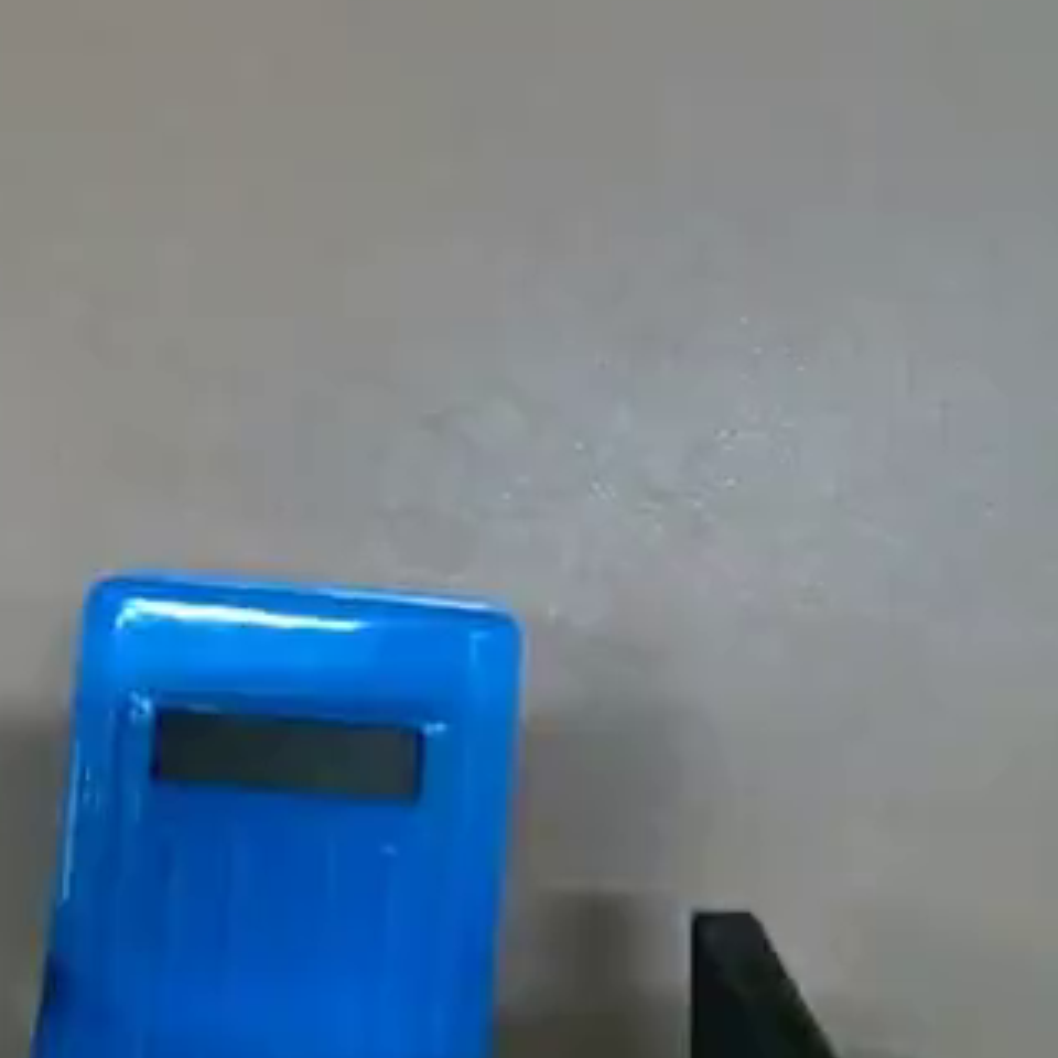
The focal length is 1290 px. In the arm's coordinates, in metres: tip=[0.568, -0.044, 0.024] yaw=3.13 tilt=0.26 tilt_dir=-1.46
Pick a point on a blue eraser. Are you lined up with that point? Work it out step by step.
Blue eraser: at (262, 1036)
Going straight down, the gripper lands at: (340, 930)
Gap right in the image ≈ -0.007 m
Gap up in the image ≈ -0.008 m
Image right, in the arm's axes = (cos(yaw), sin(yaw)) = (cos(3.13), sin(3.13)) = (-1.000, 0.012)
Image up, in the arm's axes = (-sin(yaw), cos(yaw)) = (-0.012, -1.000)
Move = gap right × image right + gap up × image up = -0.007 × (-1.000, 0.012) + (-0.008) × (-0.012, -1.000) = (0.007, 0.008) m
Goal = tip + move = (0.568, -0.044) + (0.007, 0.008) = (0.575, -0.036) m
Distance to move = √(0.007² + 0.008²) = 0.011 m
Lined up (within 0.02 m)? 0.011 < 0.02, so yes
